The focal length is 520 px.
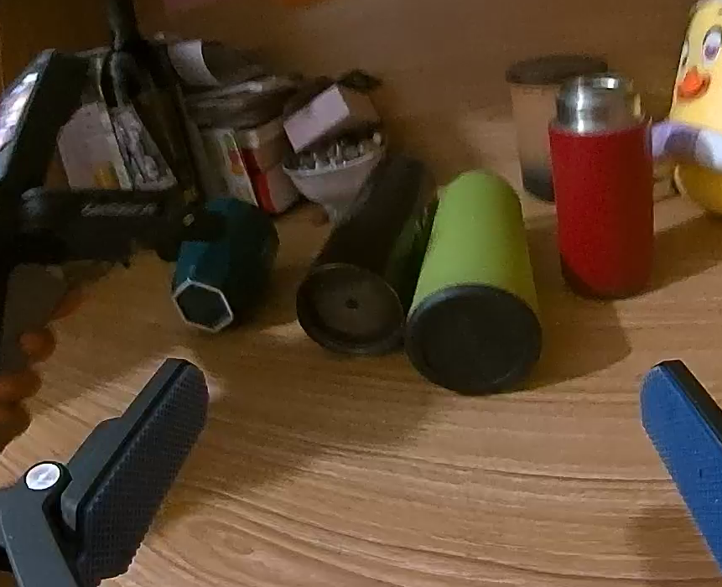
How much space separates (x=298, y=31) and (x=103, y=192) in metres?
0.38

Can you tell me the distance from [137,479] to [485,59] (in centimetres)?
48.6

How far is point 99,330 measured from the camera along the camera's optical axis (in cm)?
41.2

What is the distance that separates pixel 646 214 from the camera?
266mm

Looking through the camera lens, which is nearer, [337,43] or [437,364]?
[437,364]

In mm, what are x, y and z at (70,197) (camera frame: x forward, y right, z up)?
(218, -141, 41)

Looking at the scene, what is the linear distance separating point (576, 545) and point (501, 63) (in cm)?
43.5

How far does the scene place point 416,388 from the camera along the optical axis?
277 mm

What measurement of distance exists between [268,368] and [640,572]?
0.24 meters

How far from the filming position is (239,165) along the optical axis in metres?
0.50

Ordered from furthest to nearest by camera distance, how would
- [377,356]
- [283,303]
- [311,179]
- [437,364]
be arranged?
[311,179]
[283,303]
[377,356]
[437,364]

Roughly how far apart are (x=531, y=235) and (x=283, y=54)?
360mm

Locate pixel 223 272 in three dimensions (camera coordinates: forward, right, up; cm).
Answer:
(34.6, -9.4, 1.2)

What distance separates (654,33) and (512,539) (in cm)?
44.0

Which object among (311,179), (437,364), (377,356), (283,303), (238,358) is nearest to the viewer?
(437,364)

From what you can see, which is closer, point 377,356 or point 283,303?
point 377,356

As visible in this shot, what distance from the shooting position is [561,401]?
0.24 metres

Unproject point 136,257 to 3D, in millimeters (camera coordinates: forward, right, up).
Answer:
(544, -254, 34)

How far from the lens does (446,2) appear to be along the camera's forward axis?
442 mm

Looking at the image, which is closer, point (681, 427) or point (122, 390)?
point (681, 427)

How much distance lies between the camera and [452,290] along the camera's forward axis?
233mm

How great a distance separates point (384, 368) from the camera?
11.68 inches

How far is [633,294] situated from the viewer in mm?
293
